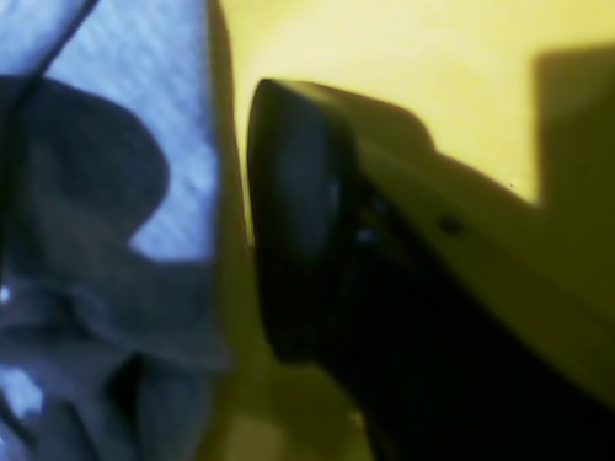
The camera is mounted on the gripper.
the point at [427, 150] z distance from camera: 11.5 centimetres
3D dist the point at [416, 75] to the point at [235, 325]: 5.0 centimetres
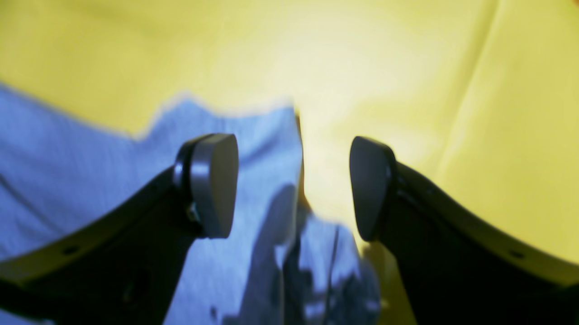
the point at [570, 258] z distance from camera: 19.5 centimetres
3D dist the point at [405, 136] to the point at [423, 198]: 17.5 centimetres
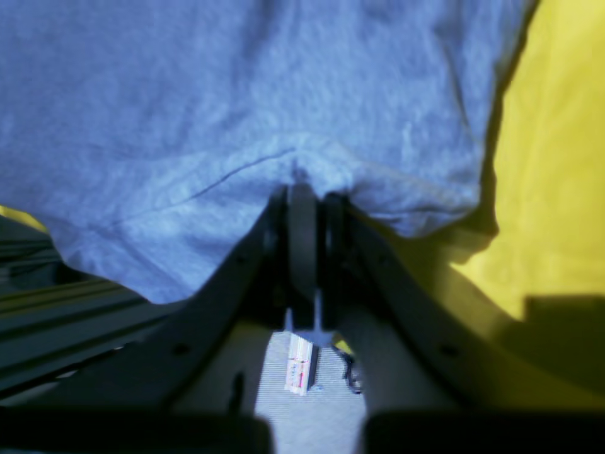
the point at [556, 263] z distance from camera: 15.1 centimetres
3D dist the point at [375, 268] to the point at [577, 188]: 12.5 centimetres
